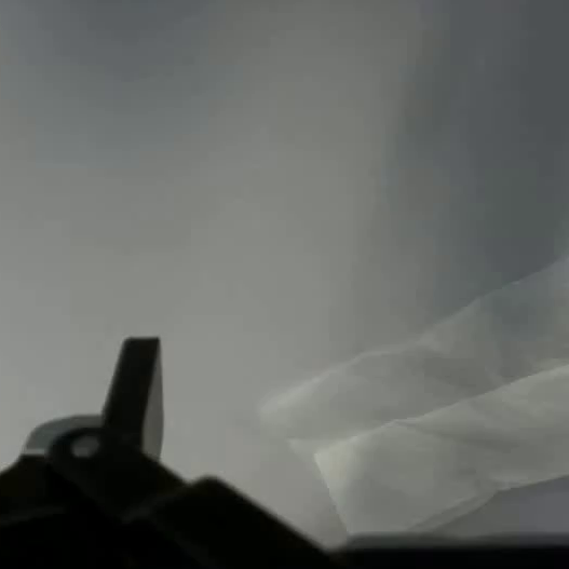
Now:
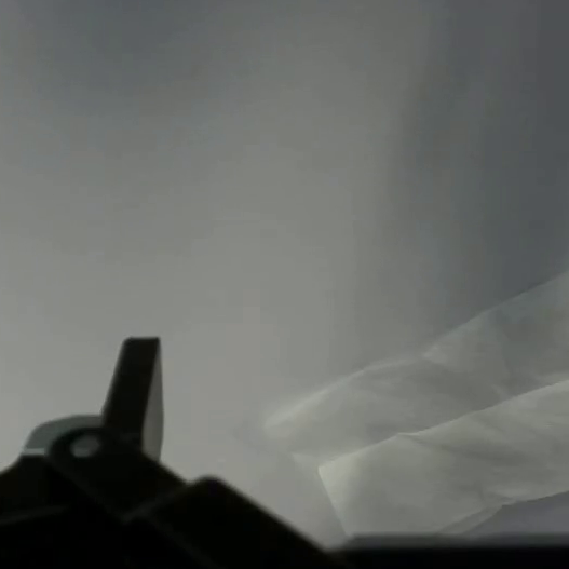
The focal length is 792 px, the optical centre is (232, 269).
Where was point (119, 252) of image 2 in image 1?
[116, 239]
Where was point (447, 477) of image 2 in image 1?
[442, 463]
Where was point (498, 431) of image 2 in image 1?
[492, 417]
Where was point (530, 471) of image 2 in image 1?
[524, 456]
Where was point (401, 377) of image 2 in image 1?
[396, 363]
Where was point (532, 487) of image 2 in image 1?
[526, 473]
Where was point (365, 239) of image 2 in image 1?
[361, 226]
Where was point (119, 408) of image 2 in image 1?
on the gripper
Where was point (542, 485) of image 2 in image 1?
[536, 470]
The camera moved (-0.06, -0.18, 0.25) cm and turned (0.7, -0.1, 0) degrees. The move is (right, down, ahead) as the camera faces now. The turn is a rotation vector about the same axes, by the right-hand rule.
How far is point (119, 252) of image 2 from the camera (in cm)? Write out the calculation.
Match in image 1: (116, 239)
Lens distortion: small
Without the rotation = (116, 239) rotated by (-0.7, 0.1, 0) degrees = (117, 249)
Parallax in y = 249 - 252 = -3 px, too small to triangulate
Depth ≈ 34.8 cm
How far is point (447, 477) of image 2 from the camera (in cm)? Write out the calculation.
Match in image 1: (442, 463)
Lens distortion: small
Without the rotation = (442, 463) rotated by (-0.7, 0.1, 0) degrees = (444, 473)
Parallax in y = 473 - 477 = -4 px, too small to triangulate
Depth ≈ 41.0 cm
